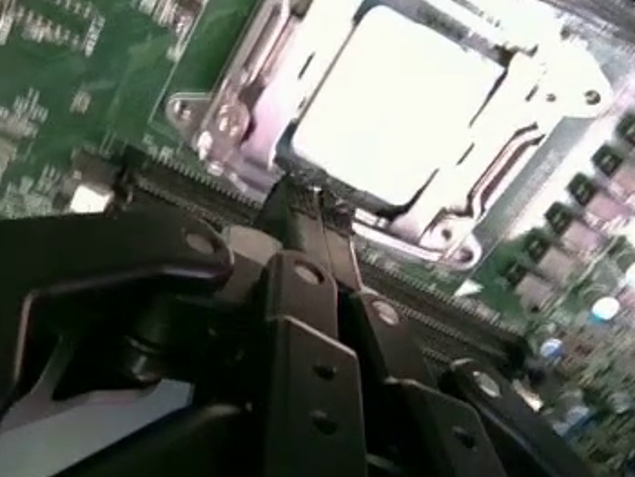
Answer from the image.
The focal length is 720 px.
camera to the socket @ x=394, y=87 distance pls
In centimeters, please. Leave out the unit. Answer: 18.8
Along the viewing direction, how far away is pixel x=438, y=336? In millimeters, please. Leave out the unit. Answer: 234
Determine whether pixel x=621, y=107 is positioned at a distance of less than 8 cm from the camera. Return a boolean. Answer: false
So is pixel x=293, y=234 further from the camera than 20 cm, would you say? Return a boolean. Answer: false
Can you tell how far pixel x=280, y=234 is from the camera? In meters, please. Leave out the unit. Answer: 0.145
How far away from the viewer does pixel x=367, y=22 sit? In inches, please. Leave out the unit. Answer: 7.1
